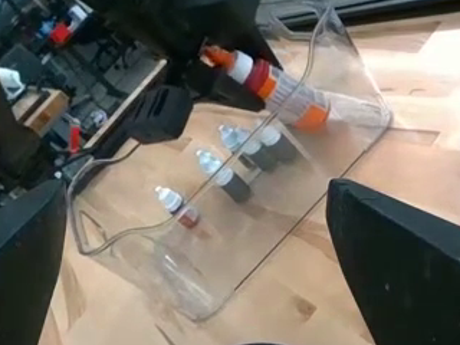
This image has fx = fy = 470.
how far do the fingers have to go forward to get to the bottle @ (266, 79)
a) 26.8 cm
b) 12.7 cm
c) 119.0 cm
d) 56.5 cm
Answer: a)
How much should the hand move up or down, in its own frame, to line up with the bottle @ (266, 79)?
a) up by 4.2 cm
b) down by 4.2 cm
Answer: b)
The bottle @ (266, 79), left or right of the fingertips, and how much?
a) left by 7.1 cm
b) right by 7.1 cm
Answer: b)
